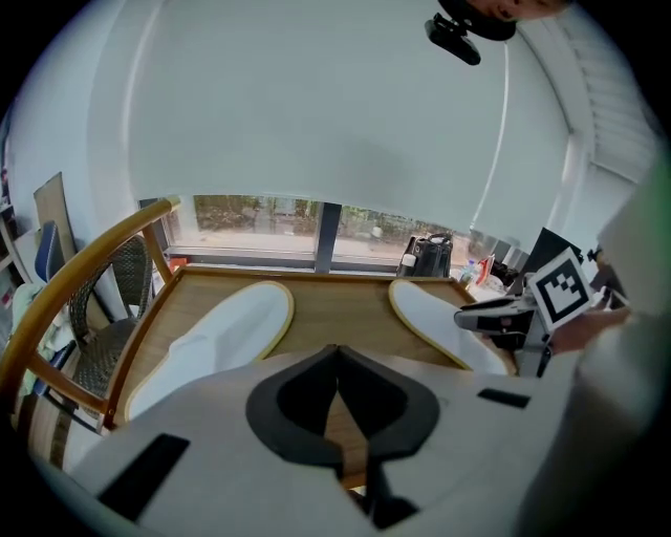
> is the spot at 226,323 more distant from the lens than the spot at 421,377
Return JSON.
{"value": true}
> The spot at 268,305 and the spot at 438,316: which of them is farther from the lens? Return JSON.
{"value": "spot at 438,316"}
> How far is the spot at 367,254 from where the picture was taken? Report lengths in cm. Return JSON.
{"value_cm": 98.6}
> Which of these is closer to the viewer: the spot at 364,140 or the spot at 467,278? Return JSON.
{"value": "spot at 467,278"}
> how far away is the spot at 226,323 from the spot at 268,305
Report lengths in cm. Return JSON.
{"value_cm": 6.2}
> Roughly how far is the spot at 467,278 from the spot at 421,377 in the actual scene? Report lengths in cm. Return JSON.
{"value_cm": 42.3}
